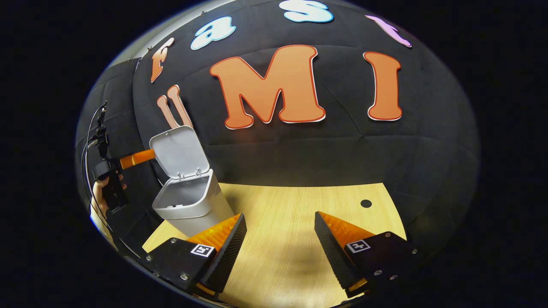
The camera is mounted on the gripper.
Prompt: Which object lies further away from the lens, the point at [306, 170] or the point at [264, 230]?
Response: The point at [306, 170].

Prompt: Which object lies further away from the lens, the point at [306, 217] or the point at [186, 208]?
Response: The point at [306, 217].

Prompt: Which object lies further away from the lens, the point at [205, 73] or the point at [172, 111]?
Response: The point at [172, 111].

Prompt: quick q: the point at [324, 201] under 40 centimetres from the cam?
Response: No.

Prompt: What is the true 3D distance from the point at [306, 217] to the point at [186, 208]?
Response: 50.3 centimetres.

